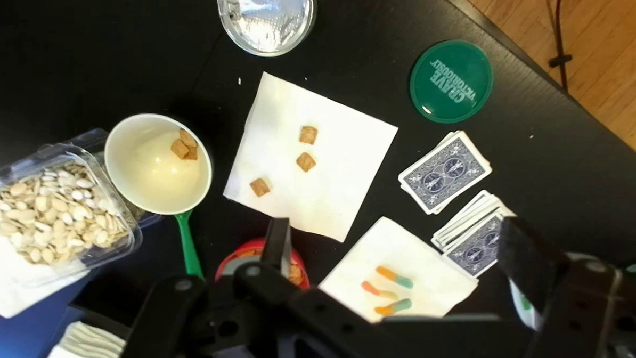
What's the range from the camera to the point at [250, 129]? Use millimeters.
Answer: 471 mm.
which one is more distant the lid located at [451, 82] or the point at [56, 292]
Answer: The point at [56, 292].
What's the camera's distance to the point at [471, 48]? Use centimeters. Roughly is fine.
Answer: 41 cm.
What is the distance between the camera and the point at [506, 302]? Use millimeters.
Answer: 537 mm.
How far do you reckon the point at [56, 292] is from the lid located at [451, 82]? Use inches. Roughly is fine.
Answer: 25 in.
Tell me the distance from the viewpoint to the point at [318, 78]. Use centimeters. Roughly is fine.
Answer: 44 cm.
